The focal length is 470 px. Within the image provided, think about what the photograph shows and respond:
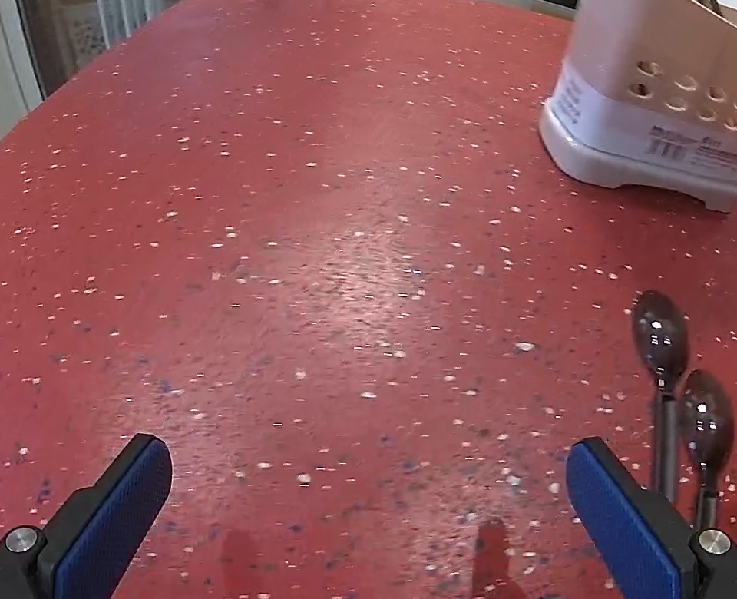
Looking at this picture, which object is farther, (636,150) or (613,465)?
(636,150)

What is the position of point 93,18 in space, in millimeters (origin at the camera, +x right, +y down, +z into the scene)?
(-520, -532, 670)

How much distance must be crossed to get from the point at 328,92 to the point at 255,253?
0.513ft

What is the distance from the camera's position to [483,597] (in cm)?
12.1

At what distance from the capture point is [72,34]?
2.318 ft

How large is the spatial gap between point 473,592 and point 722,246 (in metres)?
0.252

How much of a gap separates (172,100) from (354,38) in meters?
0.176

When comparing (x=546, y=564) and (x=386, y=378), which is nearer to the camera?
(x=546, y=564)

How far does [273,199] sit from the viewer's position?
0.226 meters

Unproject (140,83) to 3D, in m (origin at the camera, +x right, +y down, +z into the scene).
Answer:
(-0.177, -0.168, 0.311)

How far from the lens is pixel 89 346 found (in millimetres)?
167

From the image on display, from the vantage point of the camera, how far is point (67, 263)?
0.632 feet

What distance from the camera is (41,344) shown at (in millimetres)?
165

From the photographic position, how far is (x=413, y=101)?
0.980ft

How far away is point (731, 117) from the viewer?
0.202m

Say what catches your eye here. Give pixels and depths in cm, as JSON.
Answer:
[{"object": "beige utensil holder", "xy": [669, 100], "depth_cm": 20.5}, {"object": "red speckled table", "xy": [285, 239], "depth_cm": 20.9}]

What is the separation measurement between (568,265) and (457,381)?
0.088m

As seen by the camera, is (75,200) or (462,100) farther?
(462,100)
